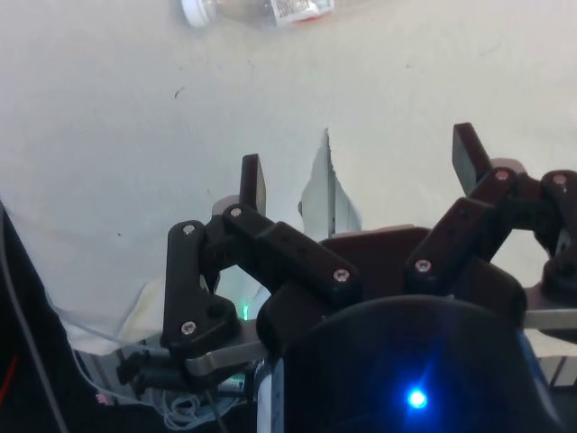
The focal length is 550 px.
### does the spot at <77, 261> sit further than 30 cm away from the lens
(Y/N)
Y

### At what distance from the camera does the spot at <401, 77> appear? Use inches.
21.5

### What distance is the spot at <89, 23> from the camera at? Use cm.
50.7

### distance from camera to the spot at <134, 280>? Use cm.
73.0

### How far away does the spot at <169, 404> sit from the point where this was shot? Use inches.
34.7

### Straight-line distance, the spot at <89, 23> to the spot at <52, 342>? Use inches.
22.2

